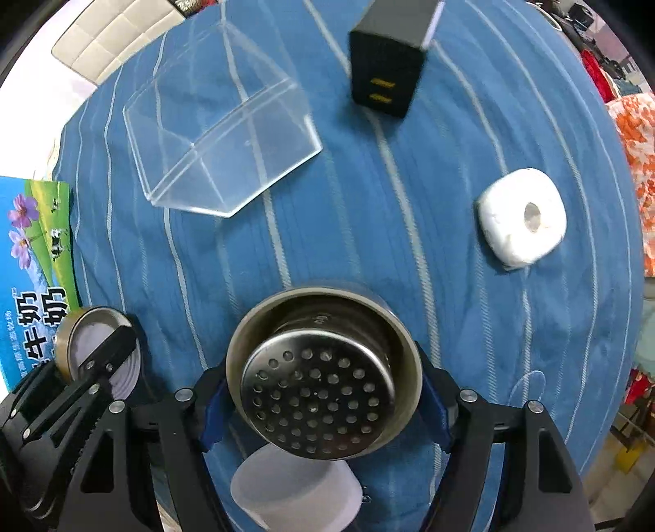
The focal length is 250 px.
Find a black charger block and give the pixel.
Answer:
(389, 70)

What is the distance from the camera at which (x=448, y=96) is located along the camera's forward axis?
9.8cm

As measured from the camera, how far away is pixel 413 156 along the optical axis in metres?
0.106

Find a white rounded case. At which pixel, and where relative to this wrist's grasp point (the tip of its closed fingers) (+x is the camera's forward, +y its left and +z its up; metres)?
(522, 217), offset (-0.038, -0.094, 0.066)

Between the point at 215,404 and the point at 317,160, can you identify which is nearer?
the point at 215,404

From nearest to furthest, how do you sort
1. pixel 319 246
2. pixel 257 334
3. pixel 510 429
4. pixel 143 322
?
1. pixel 510 429
2. pixel 257 334
3. pixel 319 246
4. pixel 143 322

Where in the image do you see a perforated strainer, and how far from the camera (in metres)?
(324, 377), 0.072 metres

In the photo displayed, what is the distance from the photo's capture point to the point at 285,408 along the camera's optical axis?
75mm

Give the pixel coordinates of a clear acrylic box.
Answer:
[221, 135]

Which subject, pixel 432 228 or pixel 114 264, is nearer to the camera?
pixel 432 228

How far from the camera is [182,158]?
0.122 meters

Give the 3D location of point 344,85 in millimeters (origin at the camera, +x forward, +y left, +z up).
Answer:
(105, -10, 102)

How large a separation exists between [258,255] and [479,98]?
0.153m

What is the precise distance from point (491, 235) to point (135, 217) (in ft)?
0.693

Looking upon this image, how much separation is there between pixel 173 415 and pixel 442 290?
12.1cm

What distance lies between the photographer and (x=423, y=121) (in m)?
0.102

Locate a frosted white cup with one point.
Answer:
(295,487)

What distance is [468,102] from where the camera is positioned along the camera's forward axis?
97mm

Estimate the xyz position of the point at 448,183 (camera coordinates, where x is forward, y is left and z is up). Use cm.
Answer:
(10.5, -5.9, 4.5)

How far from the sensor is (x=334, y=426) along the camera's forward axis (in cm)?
7.4

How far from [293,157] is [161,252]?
0.097 meters

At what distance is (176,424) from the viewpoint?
0.057m
